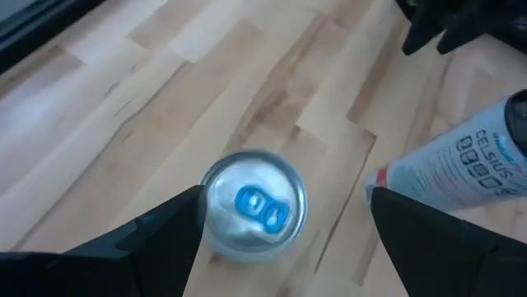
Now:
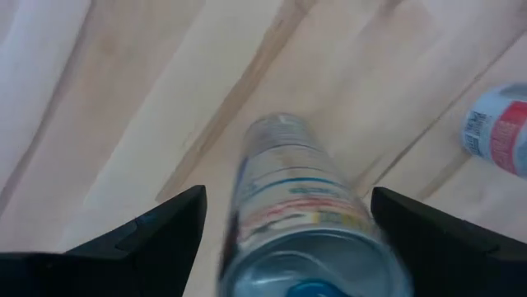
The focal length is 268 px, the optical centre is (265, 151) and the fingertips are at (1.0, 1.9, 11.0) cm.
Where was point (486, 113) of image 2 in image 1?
[369, 184]
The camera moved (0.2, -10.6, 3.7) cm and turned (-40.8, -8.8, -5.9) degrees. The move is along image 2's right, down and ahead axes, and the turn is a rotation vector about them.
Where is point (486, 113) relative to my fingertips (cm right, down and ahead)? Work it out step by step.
Match in image 1: (369, 184)
Lens distortion: small
Without the rotation = (369, 184) rotated by (40.8, 8.8, 5.9) degrees = (453, -17)
Shift in y = -17 - 113 = -130 px
Pixels from centre = -17 - 151 = -168 px
Depth = (focal length · move down - pixels from centre · move ahead) / shift = (268 · (-10.6) - (-168) · 3.7) / (-130) = (-2840.8 - (-621.6)) / (-130) = -2219.2 / (-130) = 17.1 cm
Right of the camera ≈ 14.3 cm
Down from the camera ≈ -2.5 cm
Offset = (right, down, depth) - fingertips = (14.3, -2.5, 17.1) - (1.0, 1.9, 11.0) = (13.3, -4.4, 6.1) cm
Would closing now pinch that exact spot? no
